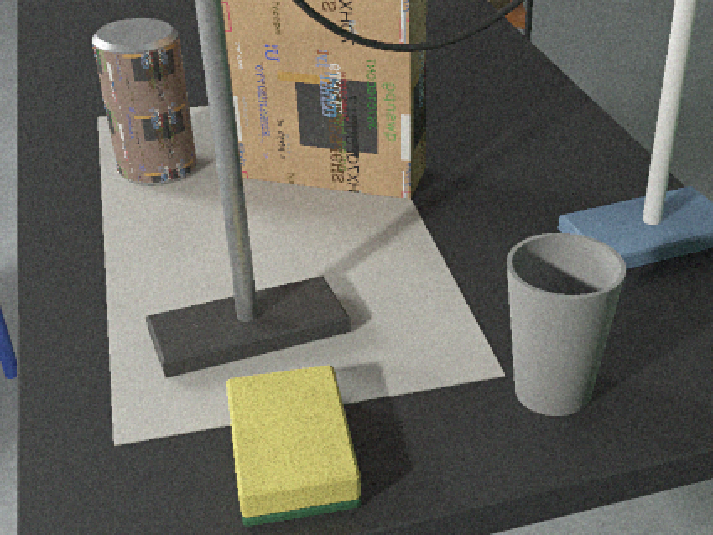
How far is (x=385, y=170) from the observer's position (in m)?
0.837

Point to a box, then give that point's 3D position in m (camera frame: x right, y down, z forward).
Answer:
(312, 74), at (-0.033, -0.150, 0.810)

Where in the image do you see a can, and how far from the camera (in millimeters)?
(146,99), 830 millimeters

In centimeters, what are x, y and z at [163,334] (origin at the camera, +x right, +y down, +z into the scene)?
(-12.5, 4.4, 67.6)

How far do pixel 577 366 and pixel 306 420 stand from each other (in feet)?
0.534

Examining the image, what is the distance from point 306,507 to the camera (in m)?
0.551

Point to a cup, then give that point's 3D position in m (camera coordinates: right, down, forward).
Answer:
(557, 322), at (0.114, 0.031, 0.569)

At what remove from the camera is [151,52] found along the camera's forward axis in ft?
2.666

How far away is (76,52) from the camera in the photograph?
1.128m

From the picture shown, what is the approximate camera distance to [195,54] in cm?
111.9

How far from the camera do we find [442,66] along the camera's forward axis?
1.082 metres

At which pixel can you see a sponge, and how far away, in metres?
(292,445), 0.567 metres

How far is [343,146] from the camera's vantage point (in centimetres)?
83.7

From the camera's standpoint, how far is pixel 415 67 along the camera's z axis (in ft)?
2.622

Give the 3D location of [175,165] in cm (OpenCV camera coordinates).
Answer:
(-14.9, -8.4, 86.9)

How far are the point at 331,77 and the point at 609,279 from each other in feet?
1.018

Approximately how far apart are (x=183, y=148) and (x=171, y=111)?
3.6cm
